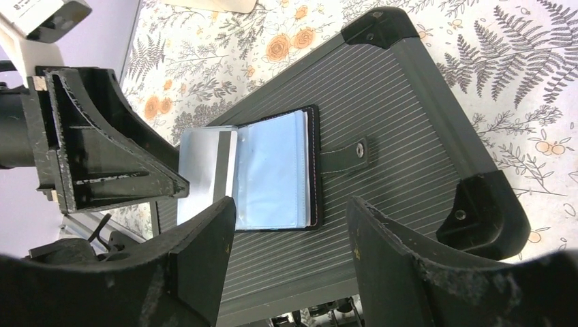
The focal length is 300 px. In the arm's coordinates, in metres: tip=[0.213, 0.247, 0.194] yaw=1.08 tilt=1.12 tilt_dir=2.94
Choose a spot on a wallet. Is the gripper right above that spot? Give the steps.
Wallet: at (249, 161)
Spot straight below the gripper: (348, 207)
Error right in the picture ≈ -0.088 m
Error up in the picture ≈ 0.041 m
Picture right, in the arm's axes = (cos(yaw), sin(yaw)) = (cos(1.08), sin(1.08)) = (0.471, 0.882)
Picture up, in the arm's axes = (-sin(yaw), cos(yaw)) = (-0.882, 0.471)
Move = error right × picture right + error up × picture up = -0.088 × (0.471, 0.882) + 0.041 × (-0.882, 0.471) = (-0.078, -0.058) m
Target = tip + move = (0.213, 0.247) + (-0.078, -0.058) = (0.135, 0.189) m
Length of the move = √((-0.078)² + (-0.058)²) = 0.097 m
Lined up (within 0.02 m)? 0.097 ≥ 0.02, so no
